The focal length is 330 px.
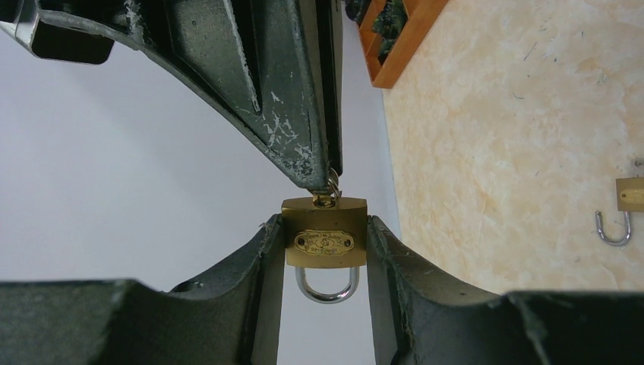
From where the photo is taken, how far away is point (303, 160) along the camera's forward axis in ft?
0.380

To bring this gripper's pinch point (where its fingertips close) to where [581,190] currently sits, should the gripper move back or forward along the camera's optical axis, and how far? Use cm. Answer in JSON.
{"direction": "forward", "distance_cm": 19.9}

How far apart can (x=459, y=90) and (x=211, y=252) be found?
0.524 meters

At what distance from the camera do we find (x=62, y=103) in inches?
23.40

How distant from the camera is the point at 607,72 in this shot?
325 mm

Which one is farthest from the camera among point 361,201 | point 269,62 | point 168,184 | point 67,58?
point 168,184

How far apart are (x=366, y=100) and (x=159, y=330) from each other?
794 mm

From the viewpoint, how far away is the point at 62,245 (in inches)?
21.43

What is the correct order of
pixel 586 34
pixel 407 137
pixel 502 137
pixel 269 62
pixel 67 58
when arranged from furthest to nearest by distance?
pixel 407 137, pixel 502 137, pixel 586 34, pixel 67 58, pixel 269 62

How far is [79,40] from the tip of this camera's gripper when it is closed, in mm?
158

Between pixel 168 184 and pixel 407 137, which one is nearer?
pixel 168 184

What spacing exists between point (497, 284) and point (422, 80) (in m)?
0.382

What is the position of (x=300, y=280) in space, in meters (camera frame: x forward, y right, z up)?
(0.153, -0.013, -0.045)

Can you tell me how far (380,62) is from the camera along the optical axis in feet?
2.413

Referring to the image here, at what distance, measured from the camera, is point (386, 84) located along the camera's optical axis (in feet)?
2.366

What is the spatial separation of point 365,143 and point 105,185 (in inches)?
20.95

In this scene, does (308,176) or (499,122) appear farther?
(499,122)

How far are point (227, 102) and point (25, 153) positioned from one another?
655 mm

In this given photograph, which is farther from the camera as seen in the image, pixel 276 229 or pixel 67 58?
pixel 67 58

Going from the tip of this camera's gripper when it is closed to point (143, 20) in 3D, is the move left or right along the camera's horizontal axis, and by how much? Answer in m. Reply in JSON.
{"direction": "left", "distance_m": 0.063}

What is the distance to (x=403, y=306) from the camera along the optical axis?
0.238 feet

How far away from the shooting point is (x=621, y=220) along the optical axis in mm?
313

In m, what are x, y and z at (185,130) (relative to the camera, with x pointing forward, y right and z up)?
(0.653, -0.283, 0.104)

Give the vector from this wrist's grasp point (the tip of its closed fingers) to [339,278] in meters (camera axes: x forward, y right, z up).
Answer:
(0.529, 0.026, -0.179)

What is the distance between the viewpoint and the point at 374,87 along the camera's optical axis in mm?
729

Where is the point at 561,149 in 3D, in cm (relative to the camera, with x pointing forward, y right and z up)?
(36.9, 26.6, 3.8)

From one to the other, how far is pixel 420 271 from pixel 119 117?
27.35 inches
